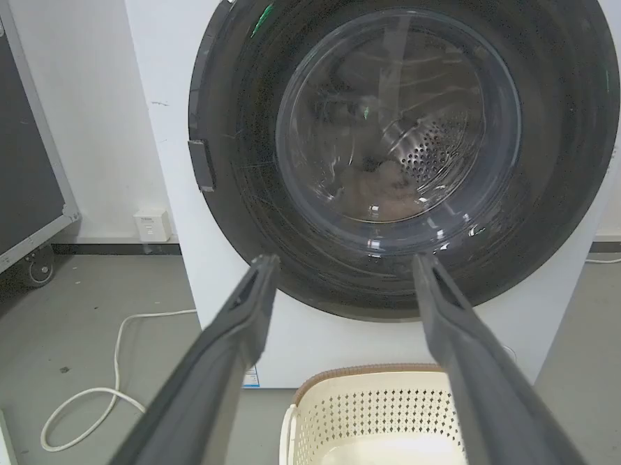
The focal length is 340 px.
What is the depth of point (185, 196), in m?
0.456
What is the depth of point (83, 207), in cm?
107.3
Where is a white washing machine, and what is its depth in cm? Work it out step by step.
Pixel: (384, 130)
Edge pixels: (168, 193), (608, 193)
Size in the image = 608 − 168 = 440 px
Physical size ≈ 59.8 cm
Depth = focal length × physical size ÷ size in the image = 340 × 59.8 ÷ 440 = 46.2 cm
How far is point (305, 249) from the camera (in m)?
0.478
